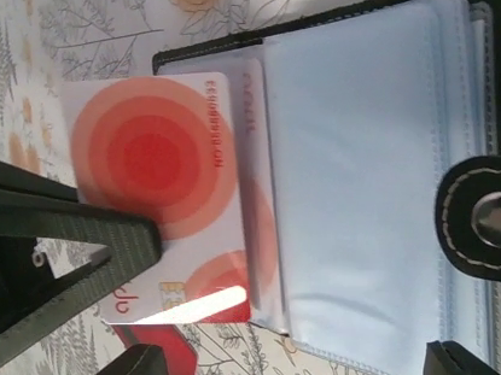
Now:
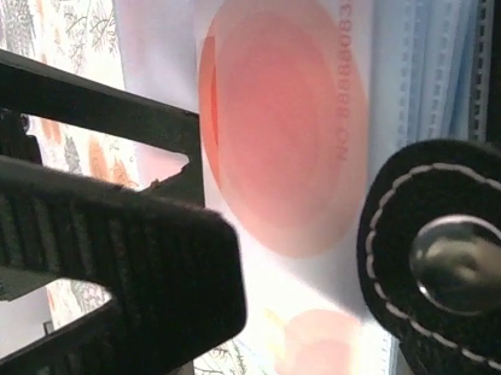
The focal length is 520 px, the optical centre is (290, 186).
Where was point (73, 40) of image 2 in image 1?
[71, 82]
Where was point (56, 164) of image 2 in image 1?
hidden
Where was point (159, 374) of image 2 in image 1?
on the gripper
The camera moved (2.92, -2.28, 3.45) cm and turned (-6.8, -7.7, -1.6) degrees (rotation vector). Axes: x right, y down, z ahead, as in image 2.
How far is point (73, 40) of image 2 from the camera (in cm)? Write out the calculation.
In image 1: (71, 82)
Lens distortion: small
Corrected for the turn = (71, 82) rotated by (6.8, 7.7, 1.6) degrees = (148, 17)
Disparity in x = 148 - 73 = 75 px
Pixels from centre = 148 - 290 = -142 px
Depth = (focal length * move right - pixels from centre * move ahead) / disparity = (520 * 2.92 - (-142) * 3.45) / 75 = (1518.4 - (-489.9)) / 75 = 2008.3 / 75 = 26.8 cm
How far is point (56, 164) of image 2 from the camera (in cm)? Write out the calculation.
In image 1: hidden, so can't triangulate
Estimated depth ~ 39.0 cm
